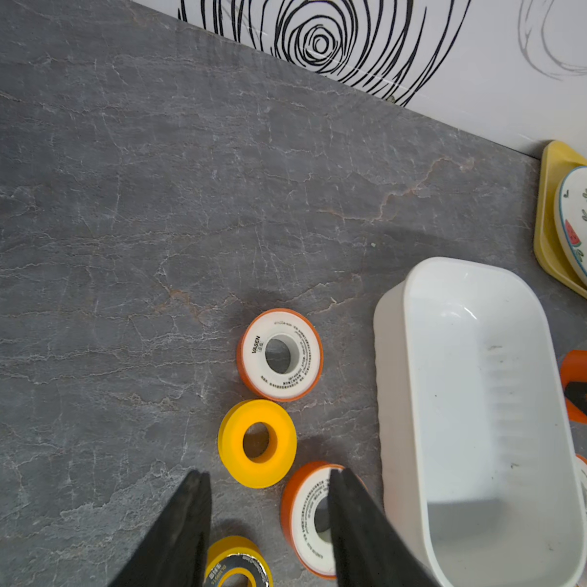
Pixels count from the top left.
Question: I want to know the distance between the gripper fingertips and the yellow spool at (260,471). Answer in a sentence.
Answer: From the end effector fingertips to the yellow spool at (260,471) it is 16.1cm.

Question: Give me the side offset to the orange spool at (586,365), measured from the fingertips. Answer in a sentence.
Answer: Relative to the jaws, the side-to-side position of the orange spool at (586,365) is 30.6cm to the right.

Question: In the approach direction, what's the distance between the fingertips and the orange spool at (586,365)? Answer in a sentence.
Answer: Projected onto the approach axis, the distance from the fingertips to the orange spool at (586,365) comes to 19.1cm.

